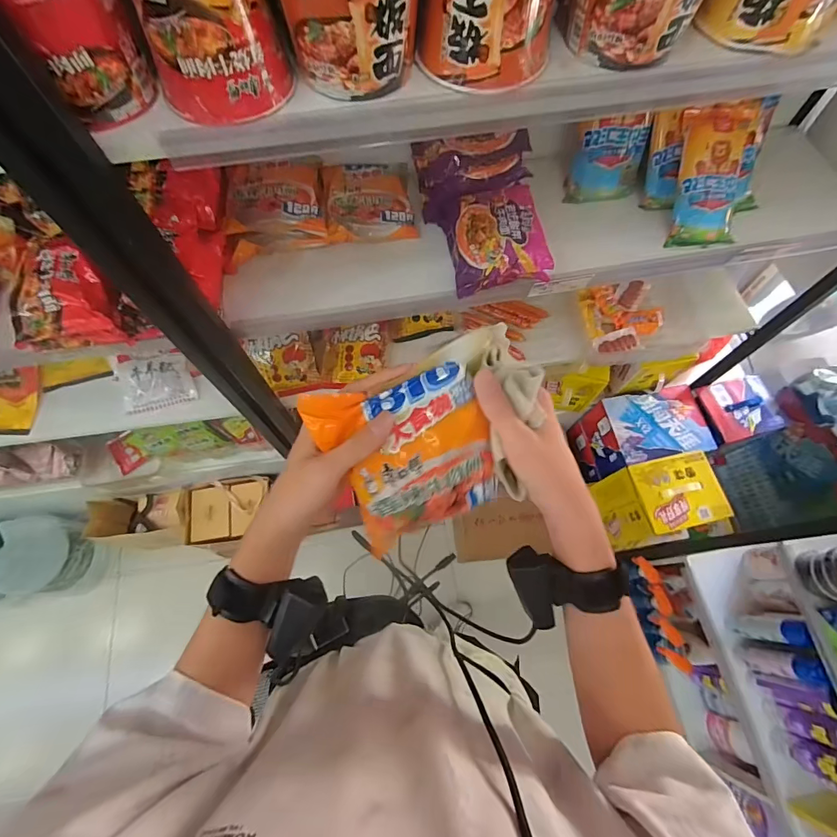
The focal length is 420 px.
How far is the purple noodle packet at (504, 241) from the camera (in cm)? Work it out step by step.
Endpoints: (485, 192), (507, 285)
Actual size ≈ 15.5 cm
Size in the image = √((507 − 485)² + (285 − 192)²) = 96 px
Distance from the camera = focal length × actual size / size in the image = 420 × 15.5 / 96 = 67.8 cm
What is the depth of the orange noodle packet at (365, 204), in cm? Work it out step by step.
Endpoints: (324, 210), (414, 210)
Actual size ≈ 16.0 cm
Size in the image = 414 − 324 = 90 px
Distance from the camera = focal length × actual size / size in the image = 420 × 16.0 / 90 = 74.7 cm
